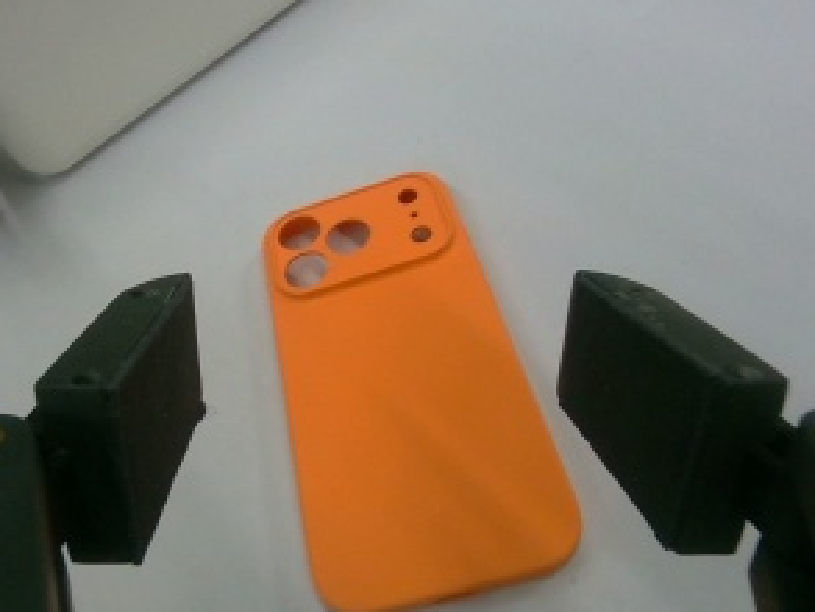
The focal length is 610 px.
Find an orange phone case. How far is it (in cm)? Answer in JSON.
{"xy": [435, 490], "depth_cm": 16.5}
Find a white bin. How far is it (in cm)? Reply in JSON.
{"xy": [59, 65], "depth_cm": 27.5}
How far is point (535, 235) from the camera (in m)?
0.21
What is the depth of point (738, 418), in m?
0.07
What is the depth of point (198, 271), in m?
0.25
